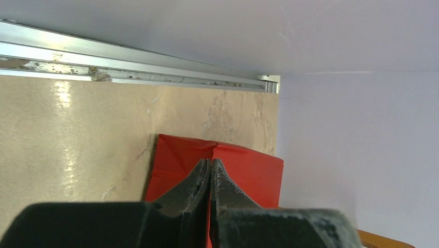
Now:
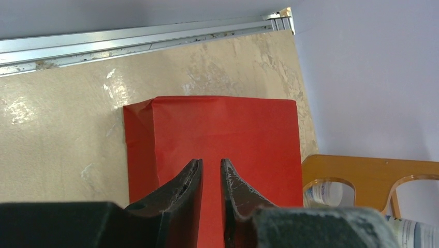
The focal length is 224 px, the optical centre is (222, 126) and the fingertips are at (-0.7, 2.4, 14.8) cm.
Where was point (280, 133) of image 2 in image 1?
[271, 186]
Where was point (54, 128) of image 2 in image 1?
[95, 143]
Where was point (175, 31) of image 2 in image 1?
[201, 71]
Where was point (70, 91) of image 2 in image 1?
[120, 108]
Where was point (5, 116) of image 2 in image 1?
[58, 121]
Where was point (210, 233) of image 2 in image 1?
out of view
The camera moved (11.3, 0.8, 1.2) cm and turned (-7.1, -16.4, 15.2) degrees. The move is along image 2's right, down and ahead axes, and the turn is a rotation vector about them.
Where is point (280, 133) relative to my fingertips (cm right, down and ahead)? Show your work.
Same point in image 1: (271, 186)
Lens distortion: small
With the camera's turn undone = (271, 186) rotated by (7.1, 16.4, -15.2) degrees = (354, 137)
Disparity in x = 354 - 280 = 74 px
Pixels from centre = 354 - 222 = 132 px
Depth = (focal length · move right - pixels from centre · move ahead) / disparity = (224 · 11.3 - 132 · 1.2) / 74 = (2531.2 - 158.4) / 74 = 2372.8 / 74 = 32.1 cm
Right of the camera = (x - centre x) · depth / focal length = (280 - 222) · 32.1 / 224 = 8.3 cm
Down from the camera = (y - centre y) · depth / focal length = (133 - 126) · 32.1 / 224 = 1.0 cm
From the fingertips = (right, down, depth) - fingertips = (8.3, 1.0, 32.1) - (-0.7, 2.4, 14.8) = (9.0, -1.4, 17.3) cm
Is that point where the fingertips would close? no
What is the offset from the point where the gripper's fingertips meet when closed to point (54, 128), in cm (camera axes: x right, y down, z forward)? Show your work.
Same point in image 1: (95, 143)
Lens distortion: small
With the camera's turn undone = (95, 143) rotated by (7.1, 16.4, -15.2) degrees = (174, 136)
Disparity in x = 174 - 54 = 120 px
Pixels from centre = 174 - 222 = -48 px
Depth = (focal length · move right - pixels from centre · move ahead) / disparity = (224 · 11.3 - (-48) · 1.2) / 120 = (2531.2 - (-57.6)) / 120 = 2588.8 / 120 = 21.6 cm
Right of the camera ≈ -16.5 cm
Down from the camera ≈ 0.2 cm
From the fingertips = (right, down, depth) - fingertips = (-16.5, 0.2, 21.6) - (-0.7, 2.4, 14.8) = (-15.8, -2.2, 6.8) cm
Is that point where the fingertips would close? no
